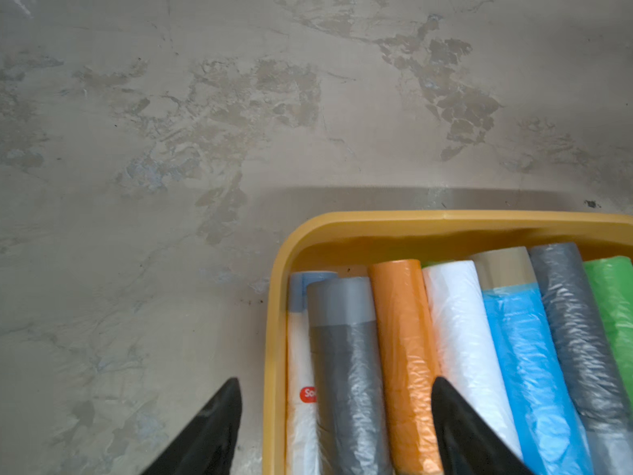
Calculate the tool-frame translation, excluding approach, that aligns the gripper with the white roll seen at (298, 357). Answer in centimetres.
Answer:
left by 2.9 centimeters and down by 8.1 centimeters
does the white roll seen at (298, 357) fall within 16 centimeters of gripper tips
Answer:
yes
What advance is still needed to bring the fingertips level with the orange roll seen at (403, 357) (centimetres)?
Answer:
about 6.3 centimeters
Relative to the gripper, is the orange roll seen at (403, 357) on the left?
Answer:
no
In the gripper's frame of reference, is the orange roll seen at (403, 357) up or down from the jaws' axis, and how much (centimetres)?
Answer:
down by 6.1 centimeters
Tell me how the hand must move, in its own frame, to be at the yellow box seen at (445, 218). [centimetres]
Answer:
right by 8.4 centimeters, up by 0.3 centimeters and forward by 13.2 centimeters
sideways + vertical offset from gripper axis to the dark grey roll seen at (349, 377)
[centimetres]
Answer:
right by 0.7 centimeters and down by 6.5 centimeters
